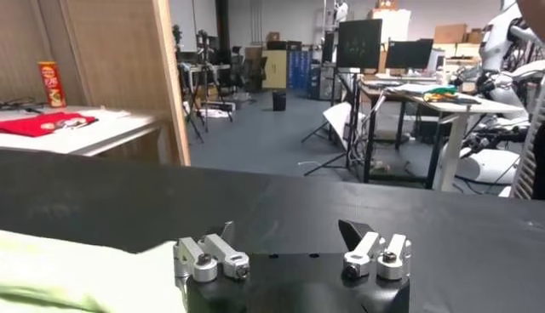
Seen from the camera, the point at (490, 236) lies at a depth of 39.5 centimetres.
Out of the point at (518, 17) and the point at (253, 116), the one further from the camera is the point at (253, 116).
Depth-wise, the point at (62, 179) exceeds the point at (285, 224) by 15.5 centimetres.
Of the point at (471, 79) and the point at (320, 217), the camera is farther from the point at (471, 79).
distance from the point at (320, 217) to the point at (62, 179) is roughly 53.4 centimetres
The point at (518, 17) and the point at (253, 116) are 354.7 centimetres apart.
